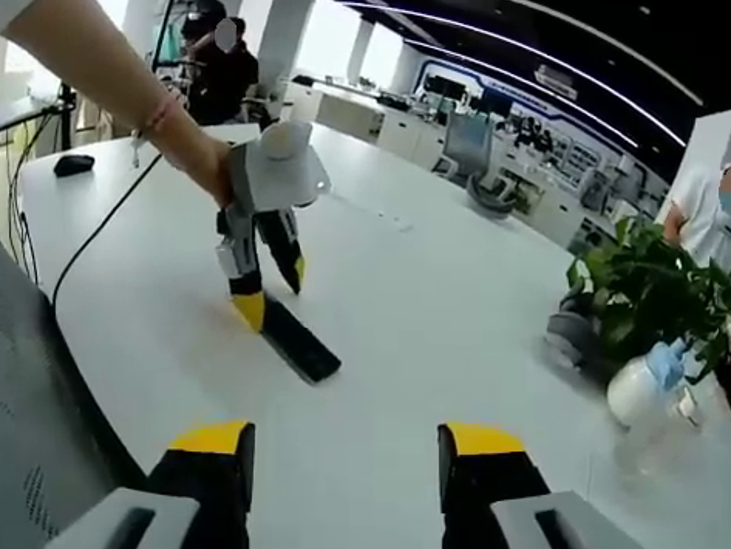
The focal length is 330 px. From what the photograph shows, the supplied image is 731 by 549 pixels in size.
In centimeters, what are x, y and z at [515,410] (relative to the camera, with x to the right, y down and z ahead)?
(18.8, 16.7, 34.8)

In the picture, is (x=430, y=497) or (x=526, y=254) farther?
(x=526, y=254)

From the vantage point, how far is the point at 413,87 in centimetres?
522.2

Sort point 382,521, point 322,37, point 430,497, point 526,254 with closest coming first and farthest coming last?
point 382,521 < point 430,497 < point 526,254 < point 322,37

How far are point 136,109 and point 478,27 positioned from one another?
17.186 feet

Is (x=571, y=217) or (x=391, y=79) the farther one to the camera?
(x=391, y=79)

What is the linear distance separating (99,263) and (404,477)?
0.430 m

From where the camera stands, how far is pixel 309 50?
412.4 cm

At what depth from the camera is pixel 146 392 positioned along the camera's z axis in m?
0.227

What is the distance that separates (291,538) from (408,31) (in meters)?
6.551

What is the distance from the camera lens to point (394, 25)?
4.602m

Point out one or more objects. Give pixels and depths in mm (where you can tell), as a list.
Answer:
- remote (303,345): 324 mm
- black cable (87,242)

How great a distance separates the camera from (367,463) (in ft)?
0.820

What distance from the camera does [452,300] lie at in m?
0.500

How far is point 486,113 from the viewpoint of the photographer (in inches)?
177.50

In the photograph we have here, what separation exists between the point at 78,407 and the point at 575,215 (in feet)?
9.322

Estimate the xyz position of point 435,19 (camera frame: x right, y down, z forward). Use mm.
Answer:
(1178, -4033, 3922)

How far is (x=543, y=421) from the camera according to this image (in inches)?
13.52
